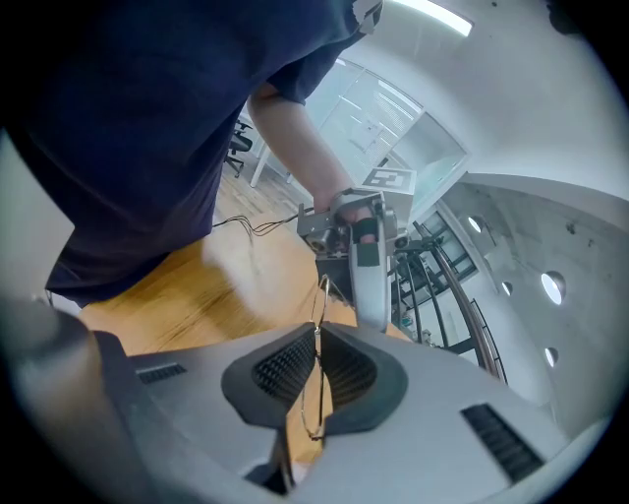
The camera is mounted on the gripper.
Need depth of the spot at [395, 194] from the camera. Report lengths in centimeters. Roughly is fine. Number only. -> 14
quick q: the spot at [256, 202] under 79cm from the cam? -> no
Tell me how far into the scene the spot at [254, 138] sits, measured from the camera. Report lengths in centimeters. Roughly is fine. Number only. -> 243
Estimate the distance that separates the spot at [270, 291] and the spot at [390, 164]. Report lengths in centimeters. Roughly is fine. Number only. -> 491
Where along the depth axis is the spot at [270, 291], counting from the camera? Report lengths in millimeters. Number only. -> 310
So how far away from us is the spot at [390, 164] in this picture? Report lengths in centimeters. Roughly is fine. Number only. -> 380
